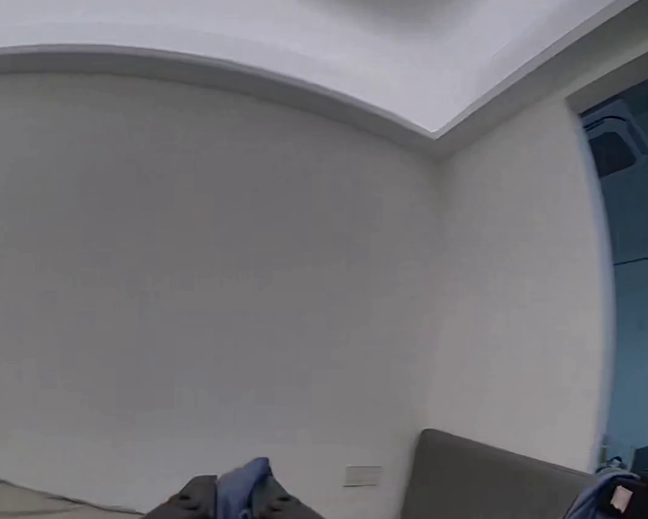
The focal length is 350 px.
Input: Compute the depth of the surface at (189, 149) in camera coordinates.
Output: About 135 cm from the camera.
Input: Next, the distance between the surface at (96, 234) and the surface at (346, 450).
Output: About 134 cm.
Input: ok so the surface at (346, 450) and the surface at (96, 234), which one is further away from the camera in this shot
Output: My answer is the surface at (346, 450).
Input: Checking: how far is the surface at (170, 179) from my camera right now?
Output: I'd estimate 129 cm.
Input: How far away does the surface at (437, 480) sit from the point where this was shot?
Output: Somewhere near 122 cm.
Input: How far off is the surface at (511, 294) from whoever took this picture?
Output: It's roughly 131 cm from the lens.
